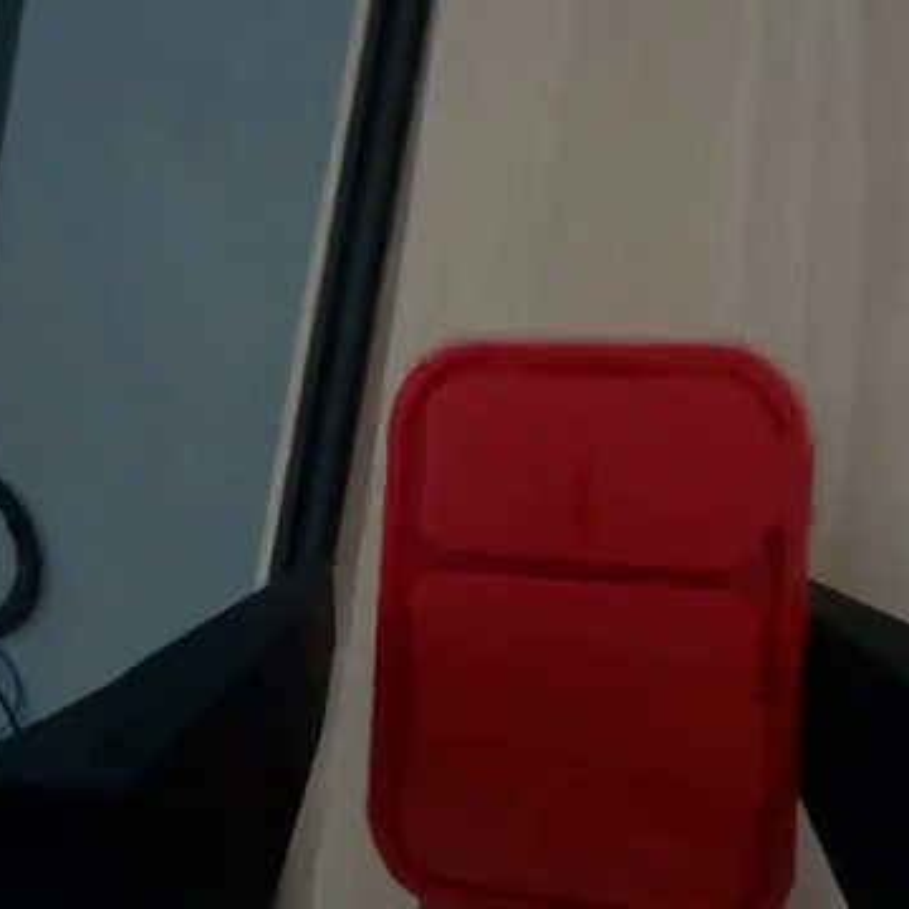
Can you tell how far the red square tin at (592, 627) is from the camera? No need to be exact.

3 in

